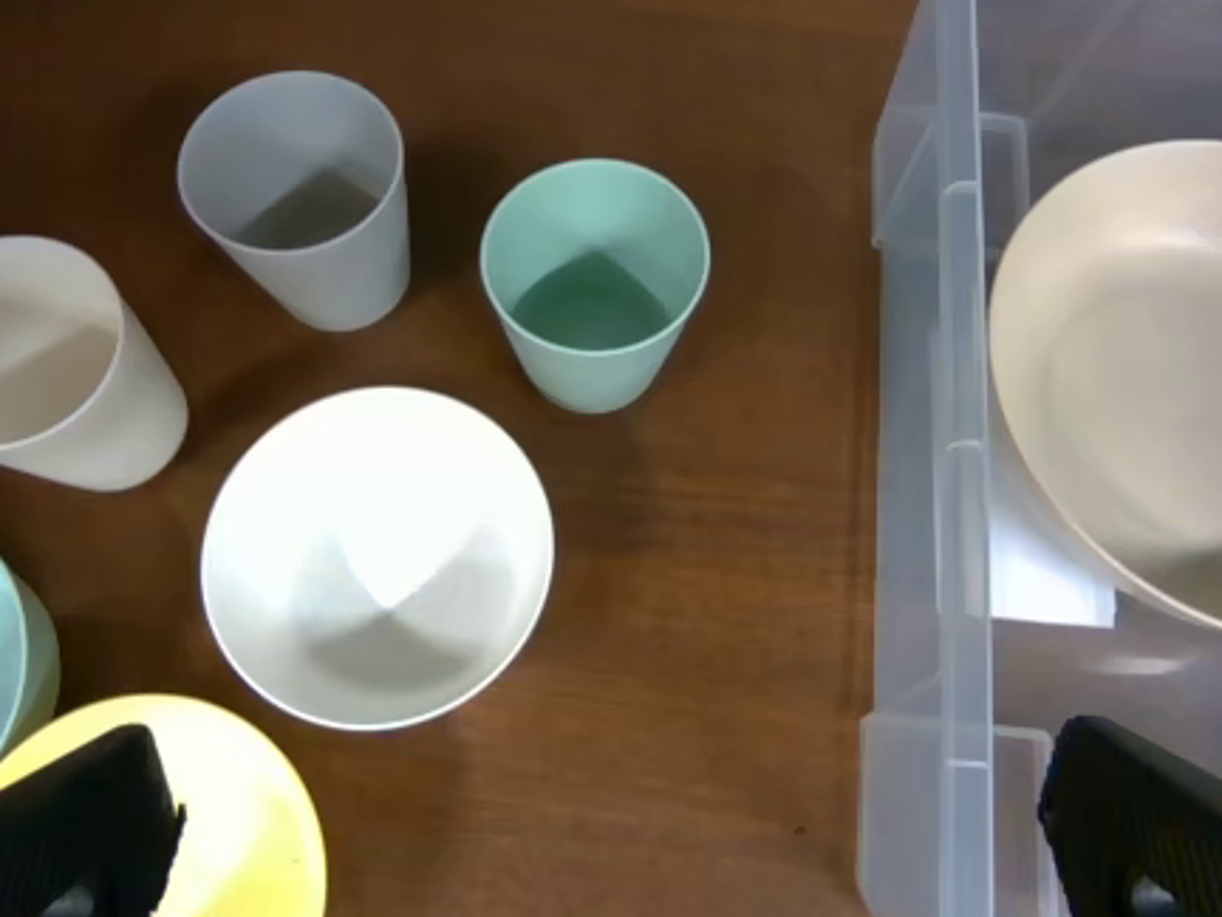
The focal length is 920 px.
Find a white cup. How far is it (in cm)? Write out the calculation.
Location: (292, 145)
Edge pixels: (241, 266), (391, 116)
Size in the image = sqrt((391 - 241)**2 + (266 - 116)**2) = 212 px
Actual size ~ 7.7 cm
Depth = focal length * actual size / size in the image = 920 * 7.7 / 212 = 33.4 cm
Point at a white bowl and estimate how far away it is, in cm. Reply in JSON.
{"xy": [380, 525], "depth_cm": 36.2}
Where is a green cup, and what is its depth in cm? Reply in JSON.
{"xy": [595, 256], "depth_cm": 37.4}
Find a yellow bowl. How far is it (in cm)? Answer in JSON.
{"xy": [241, 901], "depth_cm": 31.9}
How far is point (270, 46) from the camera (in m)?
0.441
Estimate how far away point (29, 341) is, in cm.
33.9
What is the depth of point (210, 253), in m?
0.404
